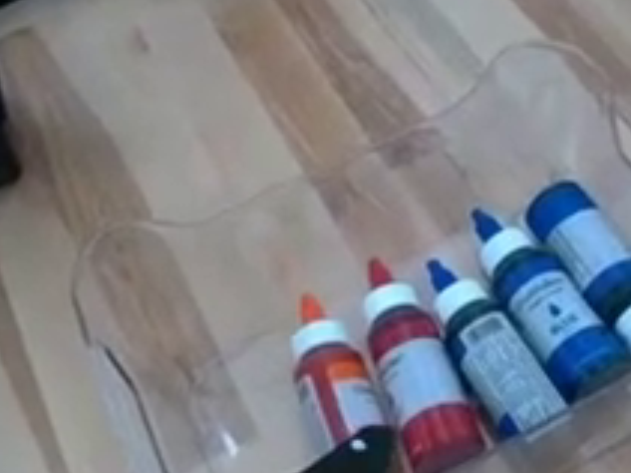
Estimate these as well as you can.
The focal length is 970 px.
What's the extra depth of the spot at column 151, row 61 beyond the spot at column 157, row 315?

127 mm

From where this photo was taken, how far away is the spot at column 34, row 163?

642 mm

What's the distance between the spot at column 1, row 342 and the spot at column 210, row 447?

144 mm

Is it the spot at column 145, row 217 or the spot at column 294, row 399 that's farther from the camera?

The spot at column 145, row 217

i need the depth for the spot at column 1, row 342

563 mm

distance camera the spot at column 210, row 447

494 mm

